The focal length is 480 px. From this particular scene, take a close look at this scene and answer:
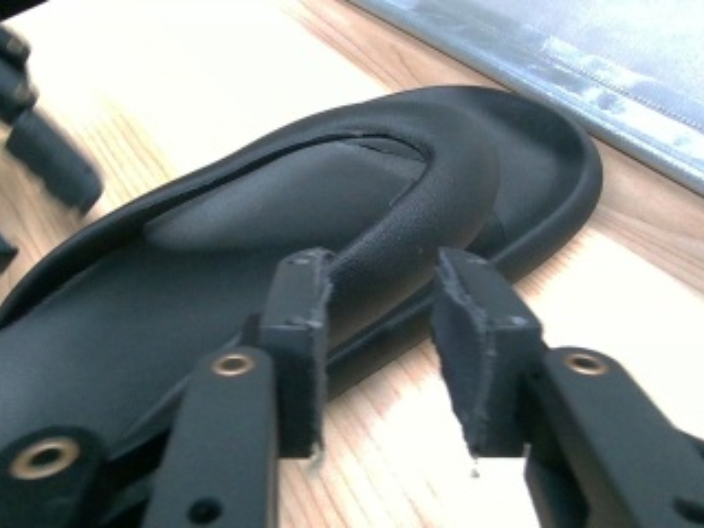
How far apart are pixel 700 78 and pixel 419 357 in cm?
18.4

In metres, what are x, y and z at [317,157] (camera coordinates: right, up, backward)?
(-0.013, 0.040, -0.181)

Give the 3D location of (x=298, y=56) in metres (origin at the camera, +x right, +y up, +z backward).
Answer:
(-0.032, 0.124, -0.284)

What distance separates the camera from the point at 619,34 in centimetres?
24.4

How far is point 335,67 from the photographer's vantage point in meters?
0.271

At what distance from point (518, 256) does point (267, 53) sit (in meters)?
0.209

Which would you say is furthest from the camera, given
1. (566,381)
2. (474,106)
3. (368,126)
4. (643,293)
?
(474,106)

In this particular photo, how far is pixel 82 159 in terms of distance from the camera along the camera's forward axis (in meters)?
0.185

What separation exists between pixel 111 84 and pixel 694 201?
31.7 centimetres

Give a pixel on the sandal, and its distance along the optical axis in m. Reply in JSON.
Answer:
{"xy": [207, 298], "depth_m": 0.161}

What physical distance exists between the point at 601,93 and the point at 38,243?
272mm

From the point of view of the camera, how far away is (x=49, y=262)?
160 millimetres

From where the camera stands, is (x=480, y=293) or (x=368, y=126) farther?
(x=368, y=126)

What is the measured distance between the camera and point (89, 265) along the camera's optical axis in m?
0.172

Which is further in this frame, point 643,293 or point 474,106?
point 474,106

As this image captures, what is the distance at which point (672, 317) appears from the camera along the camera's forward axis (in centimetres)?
15.9

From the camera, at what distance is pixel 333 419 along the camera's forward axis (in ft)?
0.512

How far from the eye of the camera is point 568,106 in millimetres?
215
